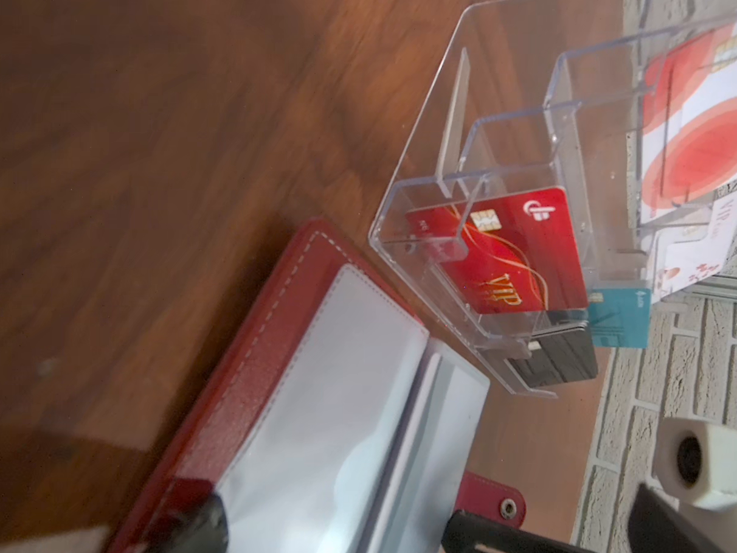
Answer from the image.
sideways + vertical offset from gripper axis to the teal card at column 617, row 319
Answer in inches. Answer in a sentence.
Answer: The gripper should go 4.4 inches to the right and 1.5 inches down.
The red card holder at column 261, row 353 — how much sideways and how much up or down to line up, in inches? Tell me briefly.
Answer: Just 1.5 inches to the left and 1.2 inches up.
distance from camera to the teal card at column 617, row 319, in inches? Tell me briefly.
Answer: Approximately 9.3 inches.
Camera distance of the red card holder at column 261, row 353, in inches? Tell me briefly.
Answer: 3.7 inches from the camera.
